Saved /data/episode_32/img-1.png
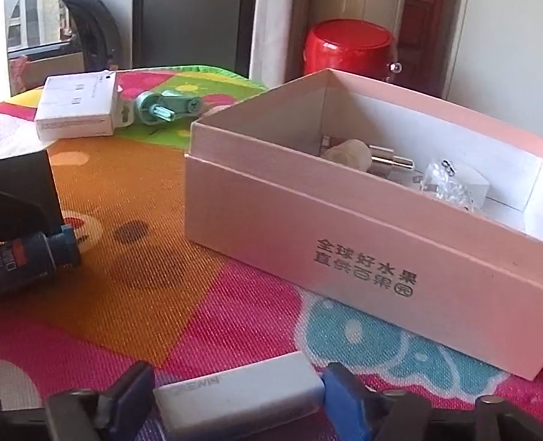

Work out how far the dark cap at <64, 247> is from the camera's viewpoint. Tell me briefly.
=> Close to 7.6 inches.
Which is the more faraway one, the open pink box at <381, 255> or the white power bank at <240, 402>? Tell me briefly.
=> The open pink box.
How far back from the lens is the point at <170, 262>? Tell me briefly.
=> Close to 8.9 inches.
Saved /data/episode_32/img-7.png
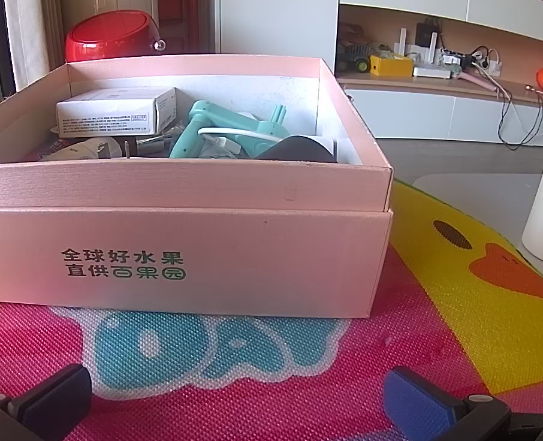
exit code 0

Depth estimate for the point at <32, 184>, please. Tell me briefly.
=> Depth: 5.6 inches.
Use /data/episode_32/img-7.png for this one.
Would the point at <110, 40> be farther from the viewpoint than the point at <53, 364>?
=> yes
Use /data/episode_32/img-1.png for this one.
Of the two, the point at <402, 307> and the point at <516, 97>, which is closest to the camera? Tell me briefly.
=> The point at <402, 307> is in front.
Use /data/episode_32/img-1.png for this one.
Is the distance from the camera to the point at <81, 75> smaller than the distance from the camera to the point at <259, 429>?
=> no
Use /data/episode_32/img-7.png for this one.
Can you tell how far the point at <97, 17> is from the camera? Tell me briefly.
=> Roughly 42.6 inches.
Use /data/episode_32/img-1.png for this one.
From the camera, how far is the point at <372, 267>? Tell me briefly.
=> 7.8 inches, roughly.
